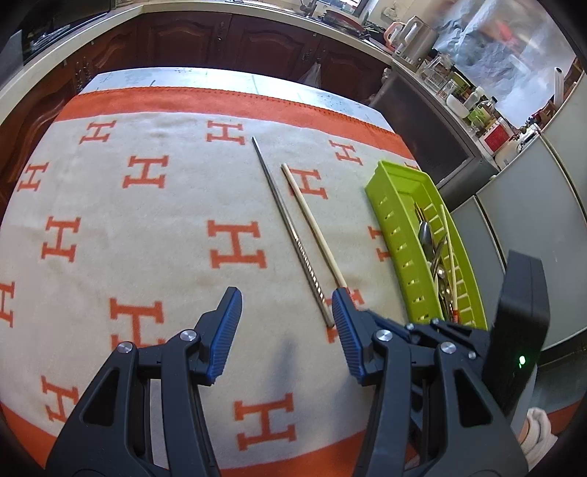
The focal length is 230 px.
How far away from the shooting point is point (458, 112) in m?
0.592

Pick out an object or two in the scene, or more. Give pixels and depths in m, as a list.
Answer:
- cloth (147, 257): 0.155 m

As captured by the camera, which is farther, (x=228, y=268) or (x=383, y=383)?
(x=228, y=268)

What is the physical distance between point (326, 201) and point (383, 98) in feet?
3.077

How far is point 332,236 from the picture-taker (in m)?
0.229

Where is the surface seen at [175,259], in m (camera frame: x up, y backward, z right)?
(-0.023, -0.164, -0.089)

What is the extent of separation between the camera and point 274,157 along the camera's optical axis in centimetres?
25.6

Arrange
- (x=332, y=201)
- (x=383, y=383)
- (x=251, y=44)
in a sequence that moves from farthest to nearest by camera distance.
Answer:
(x=251, y=44) → (x=332, y=201) → (x=383, y=383)

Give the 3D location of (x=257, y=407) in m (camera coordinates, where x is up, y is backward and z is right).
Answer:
(-0.132, -0.128, -0.022)

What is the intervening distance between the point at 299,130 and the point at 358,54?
0.815 metres

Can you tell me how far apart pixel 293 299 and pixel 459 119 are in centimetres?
87.5

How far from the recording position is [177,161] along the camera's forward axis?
208 millimetres

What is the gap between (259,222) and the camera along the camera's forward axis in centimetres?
20.7

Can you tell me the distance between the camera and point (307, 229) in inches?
8.75

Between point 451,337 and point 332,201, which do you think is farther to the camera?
point 332,201

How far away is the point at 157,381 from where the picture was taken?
0.374 ft

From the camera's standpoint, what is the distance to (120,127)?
20.2 centimetres

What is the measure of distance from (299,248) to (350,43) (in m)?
0.966
